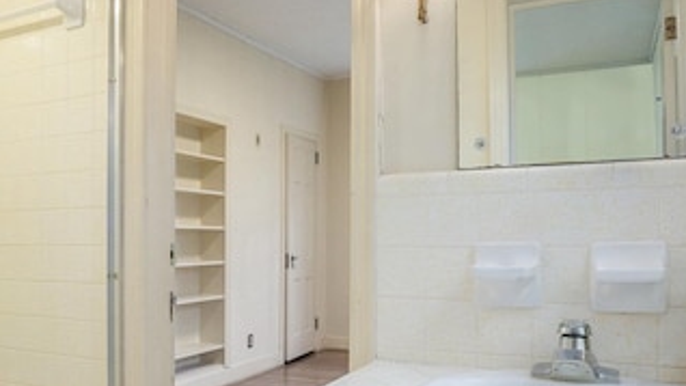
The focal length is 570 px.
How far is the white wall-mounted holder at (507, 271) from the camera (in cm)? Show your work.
Endpoints: (473, 274), (542, 274)
Actual size ≈ 15.1 cm
Size in the image = 542 − 473 = 69 px
Depth = focal length × actual size ÷ size in the image = 570 × 15.1 ÷ 69 = 124.7 cm
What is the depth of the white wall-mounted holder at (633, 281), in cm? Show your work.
Endpoints: (590, 277), (667, 277)
Actual size ≈ 15.6 cm
Size in the image = 667 − 590 = 77 px
Depth = focal length × actual size ÷ size in the image = 570 × 15.6 ÷ 77 = 115.5 cm
